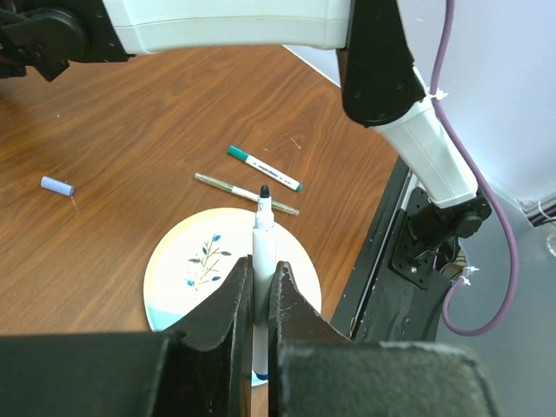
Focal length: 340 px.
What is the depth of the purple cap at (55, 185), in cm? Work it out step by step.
True size ≈ 3.5 cm
Edge pixels: (41, 180), (73, 192)
Size in the image = √((73 − 41)² + (192 − 180)²) = 34 px
Depth = focal length × true size / size in the image = 340 × 3.5 / 34 = 35.0 cm
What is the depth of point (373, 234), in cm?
54.0
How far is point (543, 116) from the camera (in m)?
0.631
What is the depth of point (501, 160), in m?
0.719
